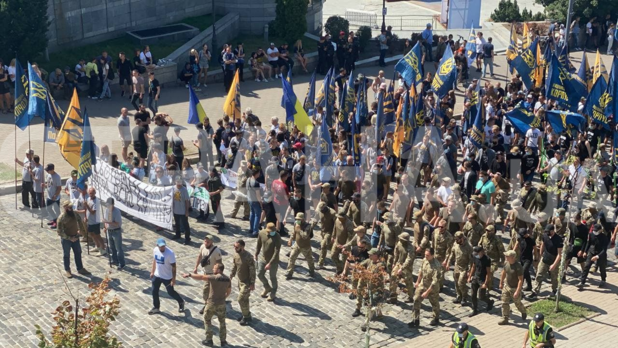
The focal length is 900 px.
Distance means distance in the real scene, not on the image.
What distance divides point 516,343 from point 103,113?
15492 mm

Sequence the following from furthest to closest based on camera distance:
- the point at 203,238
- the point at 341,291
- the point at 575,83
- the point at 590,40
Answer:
the point at 590,40
the point at 575,83
the point at 203,238
the point at 341,291

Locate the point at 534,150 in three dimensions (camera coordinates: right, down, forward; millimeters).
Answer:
(5114, -530, 20500)

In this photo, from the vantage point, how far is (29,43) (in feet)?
89.1

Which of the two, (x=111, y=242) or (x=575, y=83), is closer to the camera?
(x=111, y=242)

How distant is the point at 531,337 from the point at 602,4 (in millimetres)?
27161

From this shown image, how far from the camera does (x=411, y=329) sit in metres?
14.8

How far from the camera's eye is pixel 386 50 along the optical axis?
3391 cm

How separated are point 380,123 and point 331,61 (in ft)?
35.0

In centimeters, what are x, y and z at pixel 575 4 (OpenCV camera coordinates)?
(1087, -693, 3684)

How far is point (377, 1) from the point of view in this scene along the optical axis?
48.2 meters

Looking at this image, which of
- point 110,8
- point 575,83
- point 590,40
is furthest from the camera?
point 590,40

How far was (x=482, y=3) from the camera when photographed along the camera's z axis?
46.5 m

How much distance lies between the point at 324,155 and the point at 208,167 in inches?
123

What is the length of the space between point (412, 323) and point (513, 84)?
43.6 feet

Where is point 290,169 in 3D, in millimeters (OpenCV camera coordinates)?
(-393, -108, 19500)

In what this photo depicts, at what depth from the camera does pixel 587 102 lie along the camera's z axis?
20.6 m

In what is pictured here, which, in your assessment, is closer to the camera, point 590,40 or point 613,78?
point 613,78

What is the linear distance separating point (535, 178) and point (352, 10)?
24488 mm

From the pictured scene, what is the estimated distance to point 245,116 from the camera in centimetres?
2175

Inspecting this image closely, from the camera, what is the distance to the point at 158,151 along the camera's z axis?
19781 mm

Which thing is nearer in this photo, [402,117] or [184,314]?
[184,314]

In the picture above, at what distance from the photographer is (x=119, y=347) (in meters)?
11.7
